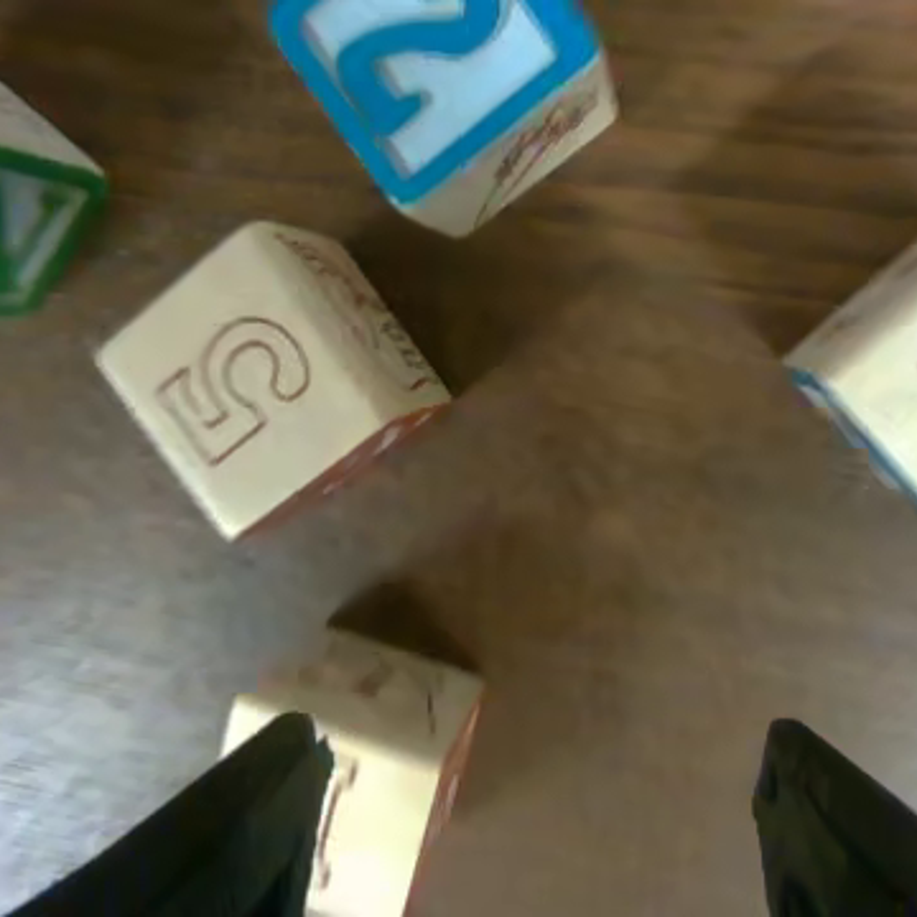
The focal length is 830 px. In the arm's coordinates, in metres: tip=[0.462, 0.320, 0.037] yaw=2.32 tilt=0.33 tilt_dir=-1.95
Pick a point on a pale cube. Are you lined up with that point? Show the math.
Pale cube: pixel (378, 739)
Going straight down, the gripper lands at: (573, 635)
Gap right in the picture ≈ -0.023 m
Gap up in the picture ≈ -0.006 m
Picture right, in the arm's axes = (cos(yaw), sin(yaw)) = (cos(2.32), sin(2.32)) = (-0.681, 0.732)
Picture up, in the arm's axes = (-sin(yaw), cos(yaw)) = (-0.732, -0.681)
Move = gap right × picture right + gap up × picture up = -0.023 × (-0.681, 0.732) + (-0.006) × (-0.732, -0.681) = (0.020, -0.013) m
New position = tip + move = (0.462, 0.320) + (0.020, -0.013) = (0.482, 0.307) m
Distance to move = √(0.020² + (-0.013)²) = 0.024 m
Lined up (within 0.02 m)? 0.024 ≥ 0.02, so no
